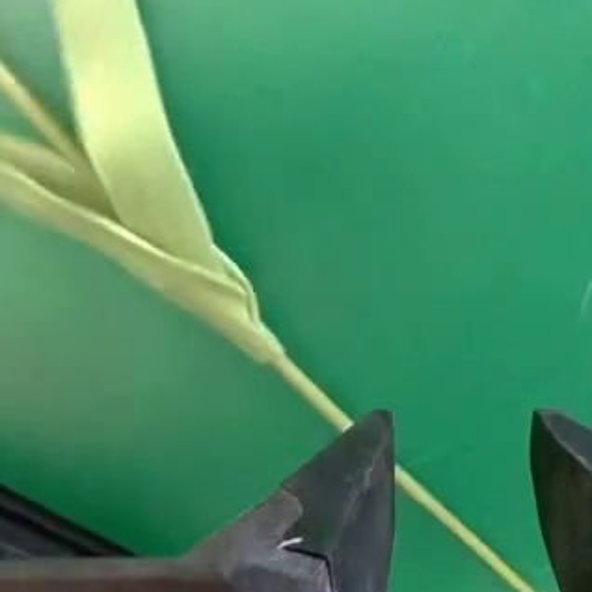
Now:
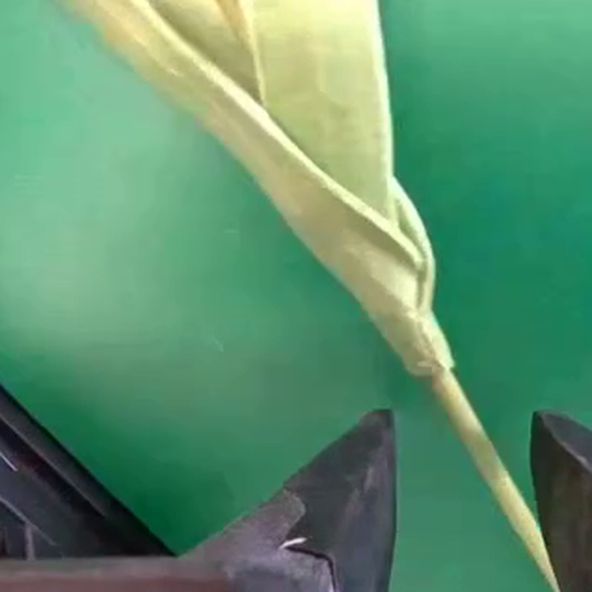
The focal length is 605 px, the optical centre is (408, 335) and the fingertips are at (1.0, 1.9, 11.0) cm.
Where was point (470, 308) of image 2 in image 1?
[285, 297]
